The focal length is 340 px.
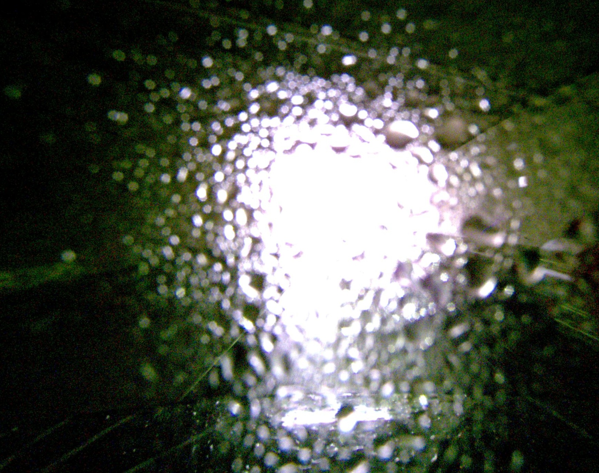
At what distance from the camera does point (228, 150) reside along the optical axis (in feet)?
60.3

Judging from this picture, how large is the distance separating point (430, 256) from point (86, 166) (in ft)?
38.0

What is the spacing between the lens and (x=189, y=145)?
46.6 feet

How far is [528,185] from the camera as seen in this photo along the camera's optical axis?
12.8m

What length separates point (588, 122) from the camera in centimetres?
914

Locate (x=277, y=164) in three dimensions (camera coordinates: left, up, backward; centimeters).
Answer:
(174, 601, -2835)

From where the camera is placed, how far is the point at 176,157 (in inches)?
521

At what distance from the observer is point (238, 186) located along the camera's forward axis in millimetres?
19872

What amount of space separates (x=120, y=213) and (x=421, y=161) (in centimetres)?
2664

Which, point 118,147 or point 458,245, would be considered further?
point 458,245

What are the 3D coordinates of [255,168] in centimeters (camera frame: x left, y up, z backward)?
(289, 456, -2317)

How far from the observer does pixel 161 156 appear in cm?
1227

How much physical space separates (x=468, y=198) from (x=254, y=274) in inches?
635

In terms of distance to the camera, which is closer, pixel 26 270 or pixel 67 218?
pixel 26 270

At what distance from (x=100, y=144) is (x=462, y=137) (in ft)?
62.8

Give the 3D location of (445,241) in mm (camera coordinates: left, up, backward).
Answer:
(-8918, -319, -19497)

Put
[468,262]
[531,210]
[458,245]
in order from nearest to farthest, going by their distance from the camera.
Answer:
[468,262] < [531,210] < [458,245]

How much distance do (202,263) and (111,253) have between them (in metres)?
3.03

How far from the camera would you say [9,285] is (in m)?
7.37

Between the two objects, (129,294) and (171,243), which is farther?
(171,243)

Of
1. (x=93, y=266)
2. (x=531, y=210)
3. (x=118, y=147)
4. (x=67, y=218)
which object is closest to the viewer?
(x=67, y=218)

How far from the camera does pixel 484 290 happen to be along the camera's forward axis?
6952 millimetres

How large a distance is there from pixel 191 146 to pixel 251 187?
319 inches
